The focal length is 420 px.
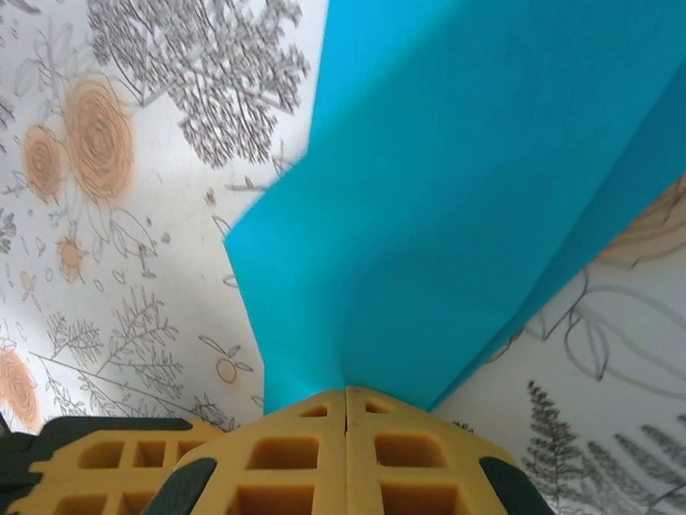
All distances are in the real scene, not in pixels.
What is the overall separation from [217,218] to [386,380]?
2.53 inches

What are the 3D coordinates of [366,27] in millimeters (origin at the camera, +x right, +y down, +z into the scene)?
(4, -44, 81)

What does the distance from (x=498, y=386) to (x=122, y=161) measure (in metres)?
0.128

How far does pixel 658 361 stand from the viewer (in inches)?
2.71

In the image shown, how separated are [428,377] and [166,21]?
11.2 cm

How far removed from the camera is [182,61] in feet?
0.369

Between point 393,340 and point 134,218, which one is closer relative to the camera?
point 393,340

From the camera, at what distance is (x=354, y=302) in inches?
3.45

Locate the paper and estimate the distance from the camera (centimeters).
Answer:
(461,193), 7.2 centimeters

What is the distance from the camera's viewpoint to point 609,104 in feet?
0.199

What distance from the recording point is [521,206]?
0.069 meters

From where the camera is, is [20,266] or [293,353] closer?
[293,353]

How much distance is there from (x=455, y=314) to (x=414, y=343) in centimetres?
1.1

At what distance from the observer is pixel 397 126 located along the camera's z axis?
0.251ft

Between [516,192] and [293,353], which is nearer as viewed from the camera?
[516,192]

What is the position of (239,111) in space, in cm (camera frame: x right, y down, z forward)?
(-2.6, -3.6, 10.5)

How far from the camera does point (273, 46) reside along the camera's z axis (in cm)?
9.6

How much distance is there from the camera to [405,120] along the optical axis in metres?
0.075
